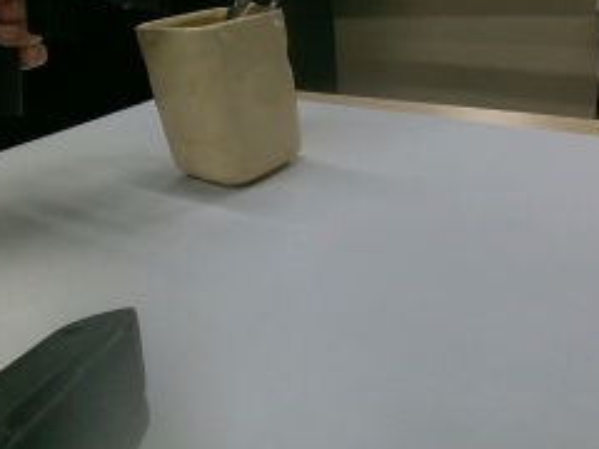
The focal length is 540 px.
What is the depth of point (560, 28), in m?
1.336
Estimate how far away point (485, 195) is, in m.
0.342
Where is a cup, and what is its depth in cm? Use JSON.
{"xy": [215, 58], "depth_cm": 34.1}
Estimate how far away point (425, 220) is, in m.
0.321
